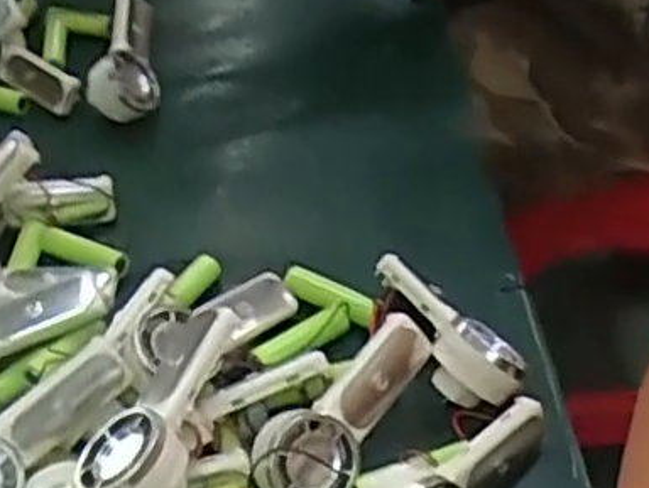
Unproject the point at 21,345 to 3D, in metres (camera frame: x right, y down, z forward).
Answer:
(-0.136, 0.045, 0.438)

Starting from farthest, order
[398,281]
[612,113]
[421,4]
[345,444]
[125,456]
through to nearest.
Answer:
[612,113] > [421,4] > [398,281] > [345,444] > [125,456]

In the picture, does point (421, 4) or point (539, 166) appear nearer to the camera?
point (421, 4)

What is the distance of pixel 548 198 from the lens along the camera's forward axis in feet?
2.840

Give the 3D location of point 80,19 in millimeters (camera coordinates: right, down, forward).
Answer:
(-155, -143, 633)

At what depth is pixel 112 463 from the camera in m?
0.359

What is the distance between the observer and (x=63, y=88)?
59.1 centimetres

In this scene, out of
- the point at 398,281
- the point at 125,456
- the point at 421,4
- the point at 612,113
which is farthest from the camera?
the point at 612,113

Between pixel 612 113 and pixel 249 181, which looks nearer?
pixel 249 181

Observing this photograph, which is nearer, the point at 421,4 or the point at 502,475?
the point at 502,475

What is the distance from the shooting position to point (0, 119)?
0.617 meters

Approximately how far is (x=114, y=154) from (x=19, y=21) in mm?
108

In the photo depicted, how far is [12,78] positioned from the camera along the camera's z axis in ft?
1.975

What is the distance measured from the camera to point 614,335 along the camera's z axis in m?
1.307

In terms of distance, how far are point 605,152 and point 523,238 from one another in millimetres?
113

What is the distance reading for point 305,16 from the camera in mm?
729

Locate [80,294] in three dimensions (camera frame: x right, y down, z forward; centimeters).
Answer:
(-11.4, 2.4, 45.9)

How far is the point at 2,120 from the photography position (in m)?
0.616

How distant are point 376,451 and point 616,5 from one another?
0.480 meters

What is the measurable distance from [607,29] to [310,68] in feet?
0.737

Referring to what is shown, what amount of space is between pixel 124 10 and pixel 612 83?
0.389 meters

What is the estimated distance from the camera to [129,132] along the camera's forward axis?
0.576 meters

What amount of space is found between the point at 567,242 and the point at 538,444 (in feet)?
1.764
